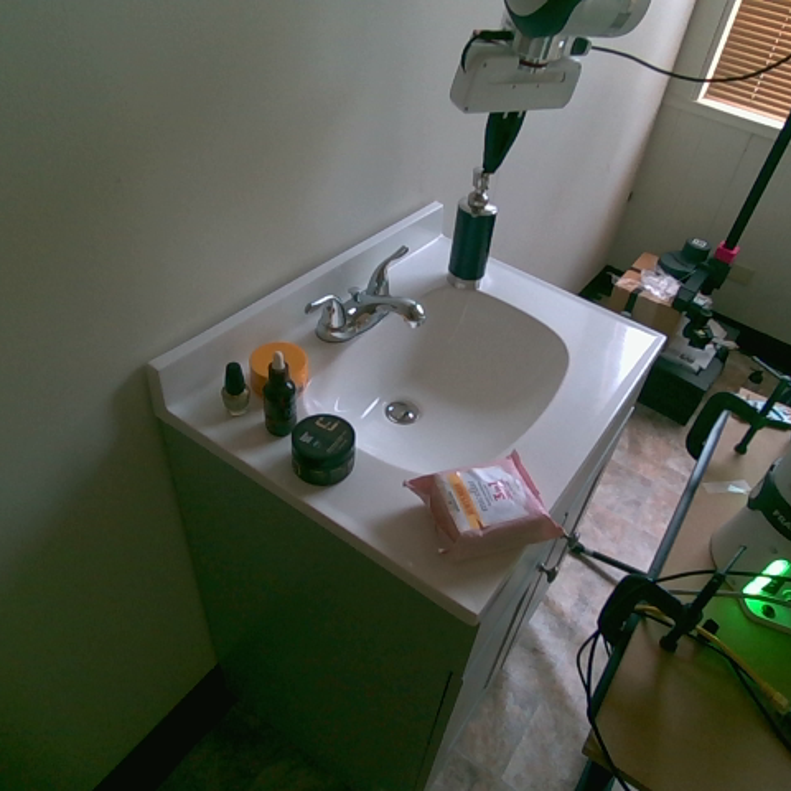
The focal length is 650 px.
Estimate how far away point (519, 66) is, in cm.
84.0
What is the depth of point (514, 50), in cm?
82.0
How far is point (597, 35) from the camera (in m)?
0.744
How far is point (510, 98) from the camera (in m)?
0.872
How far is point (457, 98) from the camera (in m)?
0.839
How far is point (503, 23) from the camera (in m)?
0.818
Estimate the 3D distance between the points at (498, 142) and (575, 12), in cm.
25.9
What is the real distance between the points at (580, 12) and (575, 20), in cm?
1.1
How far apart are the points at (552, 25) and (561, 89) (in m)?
0.243
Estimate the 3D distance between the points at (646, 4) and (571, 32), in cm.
9.9
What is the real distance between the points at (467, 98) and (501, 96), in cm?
5.9
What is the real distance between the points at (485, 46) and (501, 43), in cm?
2.6
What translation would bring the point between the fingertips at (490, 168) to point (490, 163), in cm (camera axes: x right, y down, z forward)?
-0.1, -0.1, -1.7
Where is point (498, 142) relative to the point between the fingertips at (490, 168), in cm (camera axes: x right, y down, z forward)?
0.9, -2.2, -4.4
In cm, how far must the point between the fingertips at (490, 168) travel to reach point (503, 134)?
6.1
